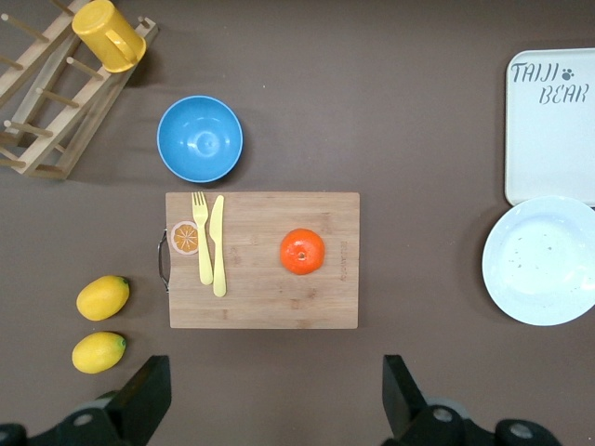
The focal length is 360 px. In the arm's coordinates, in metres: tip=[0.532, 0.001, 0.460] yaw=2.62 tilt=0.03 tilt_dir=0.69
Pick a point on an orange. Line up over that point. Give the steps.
Orange: at (302, 245)
Spot straight below the gripper: (297, 236)
Error right in the image ≈ 0.009 m
Error up in the image ≈ -0.013 m
Image right, in the arm's axes = (cos(yaw), sin(yaw)) = (cos(2.62), sin(2.62)) = (-0.867, 0.498)
Image up, in the arm's axes = (-sin(yaw), cos(yaw)) = (-0.498, -0.867)
Move = error right × image right + error up × image up = 0.009 × (-0.867, 0.498) + (-0.013) × (-0.498, -0.867) = (-0.001, 0.016) m
Target = tip + move = (0.532, 0.001) + (-0.001, 0.016) = (0.531, 0.017) m
Length of the move = √((-0.001)² + 0.016²) = 0.016 m
Lined up before moving (within 0.02 m)? 0.016 < 0.02, so yes
